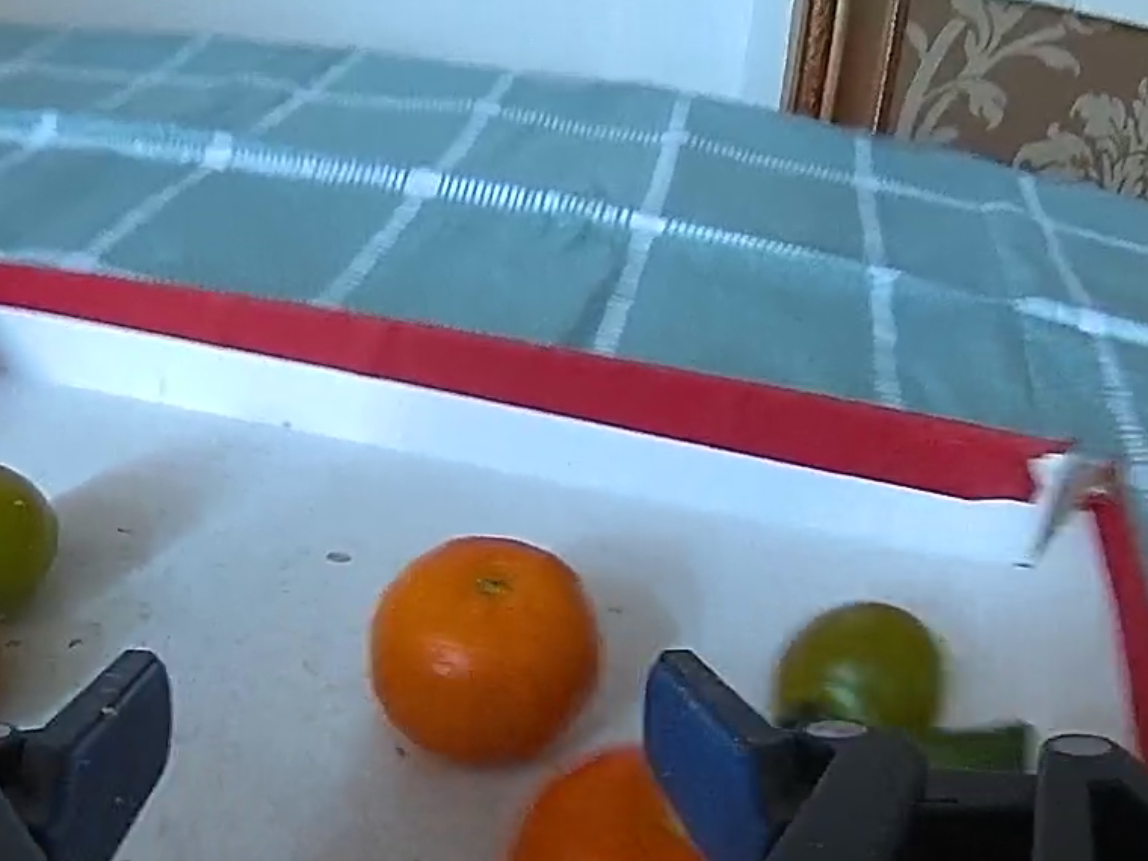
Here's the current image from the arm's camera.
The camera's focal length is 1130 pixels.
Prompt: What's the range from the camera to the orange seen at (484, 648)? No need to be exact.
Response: The orange seen at (484, 648) lies at roughly 0.19 m from the camera.

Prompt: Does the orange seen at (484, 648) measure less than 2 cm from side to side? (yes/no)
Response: no

